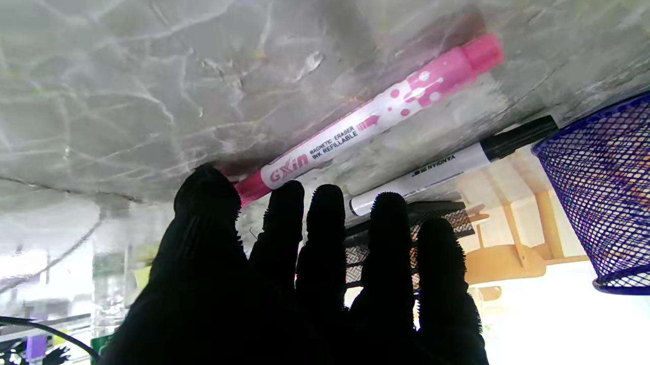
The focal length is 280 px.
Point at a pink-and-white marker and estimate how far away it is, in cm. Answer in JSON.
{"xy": [450, 72], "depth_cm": 8.0}
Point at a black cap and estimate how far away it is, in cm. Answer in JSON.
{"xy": [499, 145], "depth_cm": 14.7}
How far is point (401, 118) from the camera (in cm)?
9.4
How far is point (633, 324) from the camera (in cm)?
32.7
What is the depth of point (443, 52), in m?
0.082
